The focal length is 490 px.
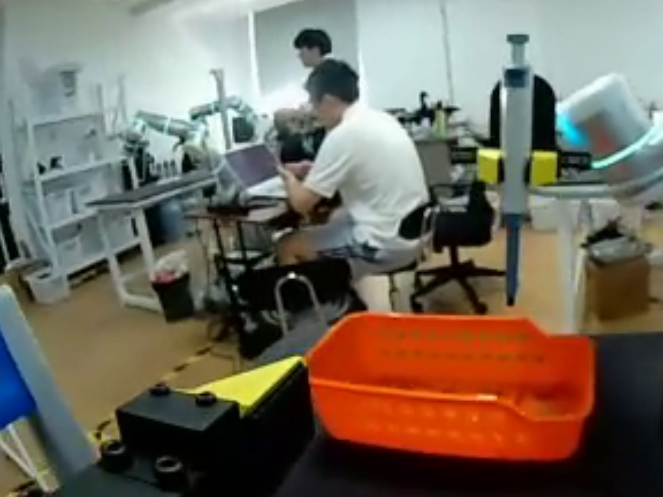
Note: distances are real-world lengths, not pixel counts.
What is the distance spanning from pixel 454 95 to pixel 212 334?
12.187 ft

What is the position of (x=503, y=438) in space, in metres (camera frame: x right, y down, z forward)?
(0.144, 0.178, 0.404)

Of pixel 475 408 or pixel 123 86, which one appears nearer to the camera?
pixel 475 408

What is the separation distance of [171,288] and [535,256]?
2340mm

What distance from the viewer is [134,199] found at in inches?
118.20

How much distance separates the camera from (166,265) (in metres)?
3.038

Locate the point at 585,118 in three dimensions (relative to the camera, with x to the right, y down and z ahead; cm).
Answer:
(31.2, -16.1, 53.1)

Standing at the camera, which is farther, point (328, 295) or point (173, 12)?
point (173, 12)

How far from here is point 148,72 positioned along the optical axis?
17.025 feet

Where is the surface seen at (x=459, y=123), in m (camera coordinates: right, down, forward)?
(1.203, -1.201, 4.451)

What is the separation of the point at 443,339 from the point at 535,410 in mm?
136

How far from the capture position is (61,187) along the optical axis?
410.1 cm

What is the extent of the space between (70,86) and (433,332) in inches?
184.83

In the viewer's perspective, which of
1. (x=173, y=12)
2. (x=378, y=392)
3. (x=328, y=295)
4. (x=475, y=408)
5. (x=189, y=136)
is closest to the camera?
(x=475, y=408)

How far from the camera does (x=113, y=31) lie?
4679mm

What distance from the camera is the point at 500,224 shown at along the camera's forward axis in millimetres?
3480

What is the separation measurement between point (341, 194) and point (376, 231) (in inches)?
8.22

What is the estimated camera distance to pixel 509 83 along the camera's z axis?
1.122ft

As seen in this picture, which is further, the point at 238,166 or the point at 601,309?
the point at 238,166

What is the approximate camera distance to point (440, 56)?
16.427ft

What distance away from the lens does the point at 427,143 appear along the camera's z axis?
3896 millimetres

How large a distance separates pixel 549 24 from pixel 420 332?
4.896 meters

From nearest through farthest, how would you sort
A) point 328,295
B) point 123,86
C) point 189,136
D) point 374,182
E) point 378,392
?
point 378,392, point 328,295, point 374,182, point 189,136, point 123,86
